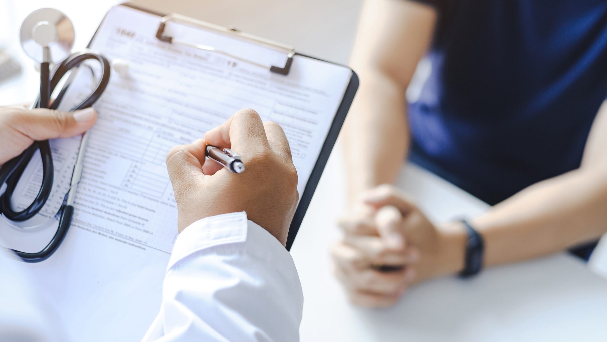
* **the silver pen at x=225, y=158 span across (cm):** 1
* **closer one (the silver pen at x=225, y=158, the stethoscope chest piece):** silver pen
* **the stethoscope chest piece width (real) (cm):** 5
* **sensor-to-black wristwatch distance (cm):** 50
